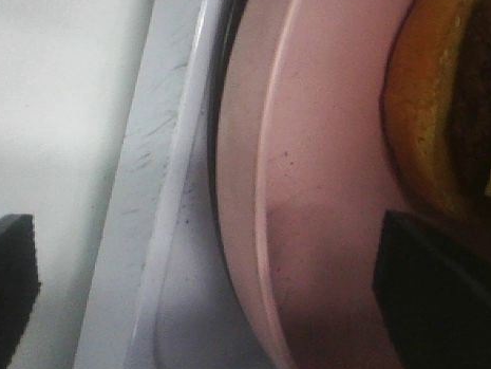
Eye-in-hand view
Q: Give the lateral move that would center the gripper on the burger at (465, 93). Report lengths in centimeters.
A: The left/right displacement of the burger at (465, 93) relative to the tool tip is 8.9 cm to the right.
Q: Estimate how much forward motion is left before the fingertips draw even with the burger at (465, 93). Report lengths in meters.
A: Along the tool axis, the burger at (465, 93) sits beyond the tool tip by 0.069 m.
